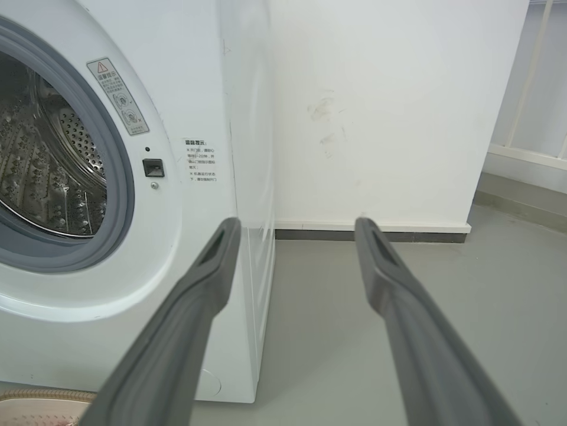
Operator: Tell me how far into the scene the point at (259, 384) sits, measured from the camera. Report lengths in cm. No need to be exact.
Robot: I'd estimate 61 cm.
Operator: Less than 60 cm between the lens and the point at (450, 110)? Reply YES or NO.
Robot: NO
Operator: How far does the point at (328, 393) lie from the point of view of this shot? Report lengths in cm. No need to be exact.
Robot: Roughly 59 cm from the viewpoint.
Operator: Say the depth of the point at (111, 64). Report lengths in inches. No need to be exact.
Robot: Close to 12 in.
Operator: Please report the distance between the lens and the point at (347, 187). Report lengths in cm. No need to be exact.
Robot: About 98 cm from the camera.
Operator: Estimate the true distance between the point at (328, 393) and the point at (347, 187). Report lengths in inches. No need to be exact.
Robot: Roughly 24 in.
